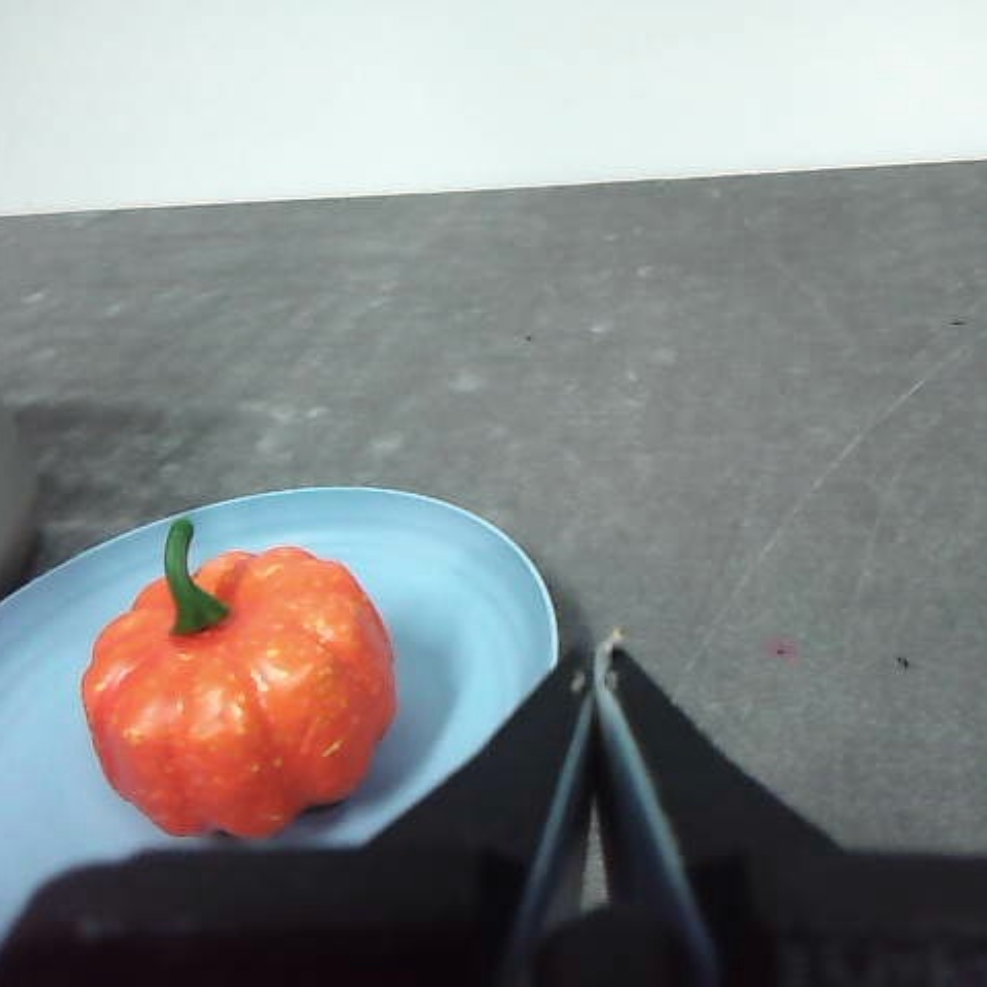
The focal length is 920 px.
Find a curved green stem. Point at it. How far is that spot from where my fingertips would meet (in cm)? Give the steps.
Where the fingertips would meet: pixel (595, 669), depth ≈ 13.4 cm
Curved green stem: pixel (202, 611), depth ≈ 24.2 cm
Forward = object depth - fingertip depth = 24.2 - 13.4 = 10.8 cm
Right of the fingertips ≈ -10.2 cm
Down from the fingertips ≈ 0.6 cm
Distance = √(forward² + right² + down²) = √(10.8² + (-10.2)² + 0.6²) = 14.9 cm
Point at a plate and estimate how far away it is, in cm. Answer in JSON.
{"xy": [25, 807], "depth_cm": 26.9}
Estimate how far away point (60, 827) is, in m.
0.26
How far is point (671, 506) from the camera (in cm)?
36.5
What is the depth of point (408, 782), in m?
0.26
